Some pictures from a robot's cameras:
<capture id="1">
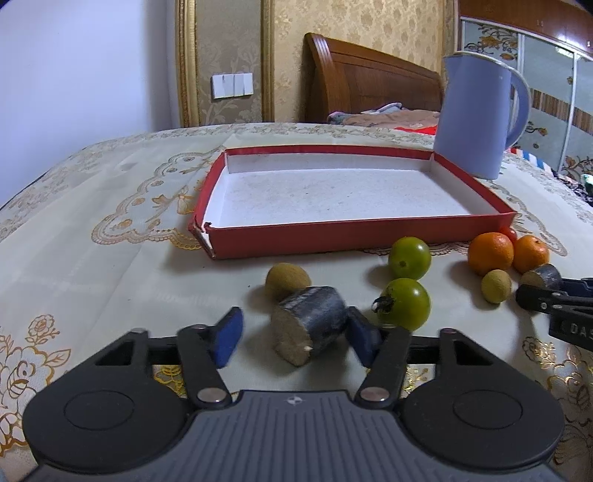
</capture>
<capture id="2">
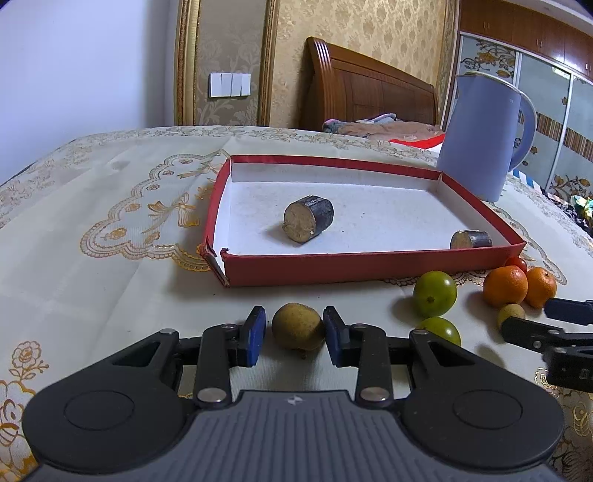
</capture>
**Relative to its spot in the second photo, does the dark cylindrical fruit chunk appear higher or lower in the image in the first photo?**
Lower

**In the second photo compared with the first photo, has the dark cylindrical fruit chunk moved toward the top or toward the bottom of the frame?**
Toward the top

